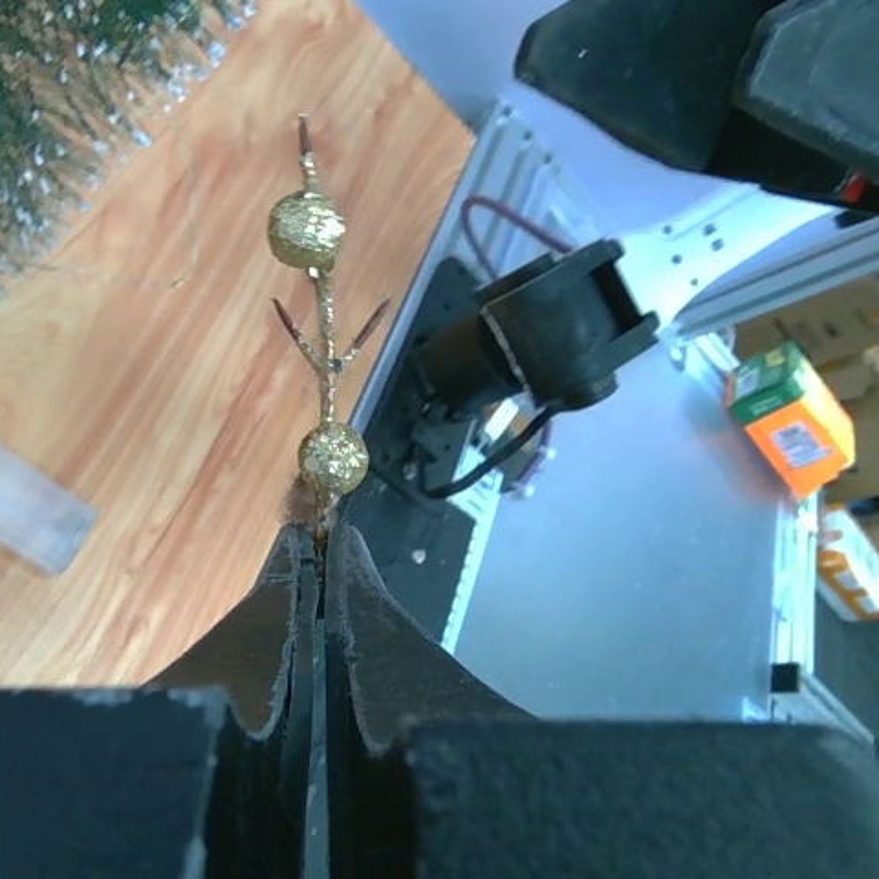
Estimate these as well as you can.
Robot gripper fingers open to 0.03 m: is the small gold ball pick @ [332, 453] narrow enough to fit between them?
Yep
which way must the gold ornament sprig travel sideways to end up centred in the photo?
Right
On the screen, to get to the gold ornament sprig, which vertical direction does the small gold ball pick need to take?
Up
